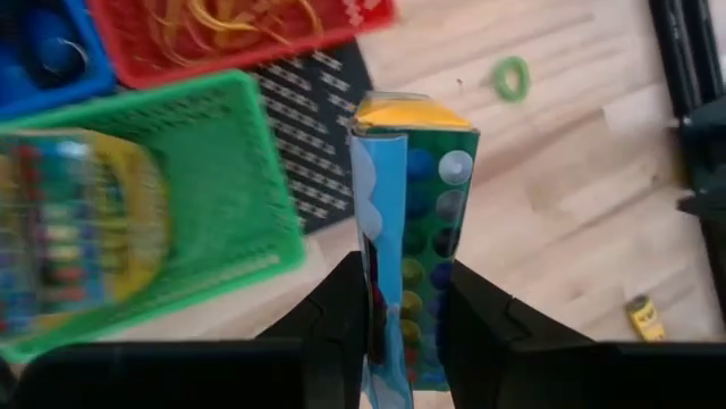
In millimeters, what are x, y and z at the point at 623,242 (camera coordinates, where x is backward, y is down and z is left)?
(-518, 49, -366)

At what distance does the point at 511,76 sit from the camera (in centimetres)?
45.2

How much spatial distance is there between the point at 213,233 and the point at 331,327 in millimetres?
209

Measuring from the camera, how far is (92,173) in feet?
0.507

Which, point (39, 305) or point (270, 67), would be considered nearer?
point (39, 305)

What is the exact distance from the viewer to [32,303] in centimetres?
14.1

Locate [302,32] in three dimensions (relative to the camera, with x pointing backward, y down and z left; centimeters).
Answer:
(-25.2, -12.1, 4.4)

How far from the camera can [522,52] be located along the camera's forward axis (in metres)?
0.454

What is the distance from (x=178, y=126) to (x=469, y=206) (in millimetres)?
331

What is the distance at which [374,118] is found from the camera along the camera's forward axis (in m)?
0.076

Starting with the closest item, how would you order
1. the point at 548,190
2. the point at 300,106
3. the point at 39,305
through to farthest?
the point at 39,305
the point at 300,106
the point at 548,190

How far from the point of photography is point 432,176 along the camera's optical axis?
0.074 metres

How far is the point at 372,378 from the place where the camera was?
0.288 feet

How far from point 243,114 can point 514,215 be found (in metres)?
0.367

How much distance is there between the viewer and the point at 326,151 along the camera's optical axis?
0.872 feet

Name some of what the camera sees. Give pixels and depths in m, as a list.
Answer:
- green basket (170, 181): 0.240 m
- red basket (237, 27): 0.238 m
- yellow-and-green crayon box (411, 216): 0.076 m

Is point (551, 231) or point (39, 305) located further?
point (551, 231)

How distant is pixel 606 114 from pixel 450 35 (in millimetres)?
246
